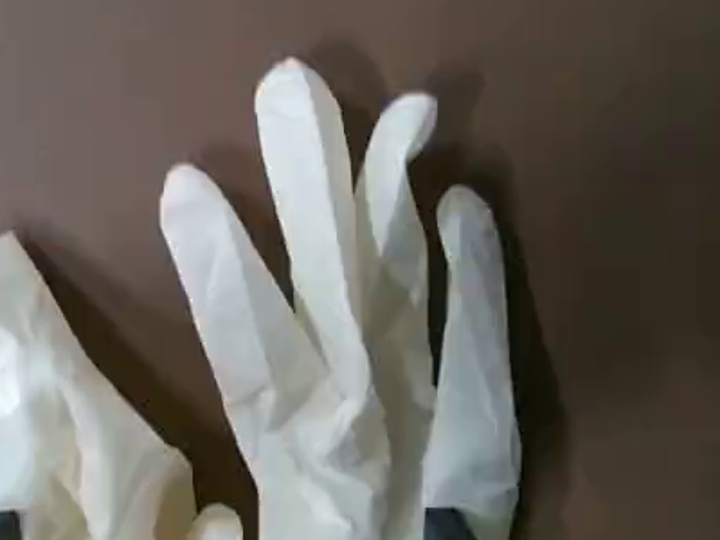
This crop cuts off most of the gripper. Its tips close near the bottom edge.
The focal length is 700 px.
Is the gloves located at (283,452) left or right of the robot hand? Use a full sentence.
Aligning the TCP with the gloves located at (283,452) requires a shift to the right.
